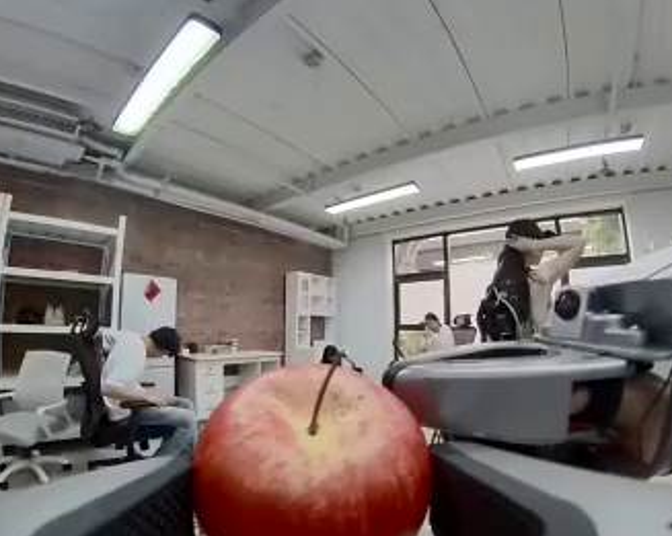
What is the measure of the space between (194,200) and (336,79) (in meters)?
1.834

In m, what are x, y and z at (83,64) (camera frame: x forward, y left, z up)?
(1.416, 1.528, 1.356)

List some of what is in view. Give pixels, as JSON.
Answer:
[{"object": "apple", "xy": [313, 481]}]

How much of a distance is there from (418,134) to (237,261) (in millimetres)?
2423

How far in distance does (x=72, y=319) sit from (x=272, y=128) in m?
2.336

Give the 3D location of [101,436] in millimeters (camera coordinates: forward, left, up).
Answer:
(1239, 1266, -904)

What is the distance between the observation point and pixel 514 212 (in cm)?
383.9

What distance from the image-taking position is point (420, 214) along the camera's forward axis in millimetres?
4374

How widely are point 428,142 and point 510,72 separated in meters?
0.911

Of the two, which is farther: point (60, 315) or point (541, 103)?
point (541, 103)

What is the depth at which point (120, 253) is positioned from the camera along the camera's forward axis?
204.4 cm

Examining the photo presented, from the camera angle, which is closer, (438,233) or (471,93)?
(471,93)

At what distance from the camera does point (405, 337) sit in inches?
181.88

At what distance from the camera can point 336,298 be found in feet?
16.259

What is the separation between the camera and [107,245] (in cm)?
234.7

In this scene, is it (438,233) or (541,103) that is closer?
(541,103)

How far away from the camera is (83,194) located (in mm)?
2254

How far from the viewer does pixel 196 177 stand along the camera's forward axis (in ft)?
10.339
